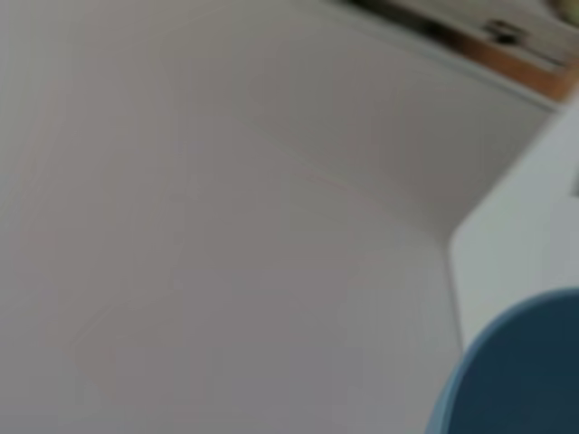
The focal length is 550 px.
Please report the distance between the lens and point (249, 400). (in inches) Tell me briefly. Maybe 19in.
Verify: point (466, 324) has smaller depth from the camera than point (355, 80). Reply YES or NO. YES
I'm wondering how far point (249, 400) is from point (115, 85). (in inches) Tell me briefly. Best guess: 18in.
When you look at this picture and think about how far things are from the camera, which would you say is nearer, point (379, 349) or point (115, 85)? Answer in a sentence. Point (379, 349) is the nearer one.
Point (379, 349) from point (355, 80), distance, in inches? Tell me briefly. Just about 21in.
